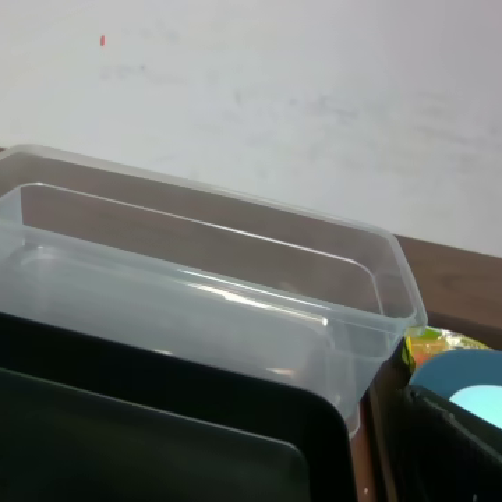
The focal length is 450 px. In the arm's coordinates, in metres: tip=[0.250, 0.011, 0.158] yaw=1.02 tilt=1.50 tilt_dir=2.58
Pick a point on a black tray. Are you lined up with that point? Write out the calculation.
Black tray: pixel (134, 420)
Where the gripper would land, going straight down: below the picture
Offset right in the picture ≈ -0.004 m
Offset up in the picture ≈ 0.129 m
Picture right, in the arm's axes = (cos(yaw), sin(yaw)) = (cos(1.02), sin(1.02)) = (0.523, 0.852)
Picture up, in the arm's axes = (-sin(yaw), cos(yaw)) = (-0.852, 0.523)
Move = offset right × picture right + offset up × picture up = -0.004 × (0.523, 0.852) + 0.129 × (-0.852, 0.523) = (-0.112, 0.064) m
New position = tip + move = (0.250, 0.011) + (-0.112, 0.064) = (0.138, 0.075) m
Distance to move = √((-0.112)² + 0.064²) = 0.129 m
Lined up (within 0.02 m)? 0.129 ≥ 0.02, so no
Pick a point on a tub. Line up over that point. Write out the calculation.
Tub: pixel (176, 294)
Where the gripper would land, going straight down: below the picture
Offset right in the picture ≈ 0.007 m
Offset up in the picture ≈ 0.158 m
Picture right, in the arm's axes = (cos(yaw), sin(yaw)) = (cos(1.02), sin(1.02)) = (0.523, 0.852)
Picture up, in the arm's axes = (-sin(yaw), cos(yaw)) = (-0.852, 0.523)
Move = offset right × picture right + offset up × picture up = 0.007 × (0.523, 0.852) + 0.158 × (-0.852, 0.523) = (-0.131, 0.089) m
New position = tip + move = (0.250, 0.011) + (-0.131, 0.089) = (0.119, 0.100) m
Distance to move = √((-0.131)² + 0.089²) = 0.158 m
Lined up before moving (within 0.02 m)? 0.158 ≥ 0.02, so no
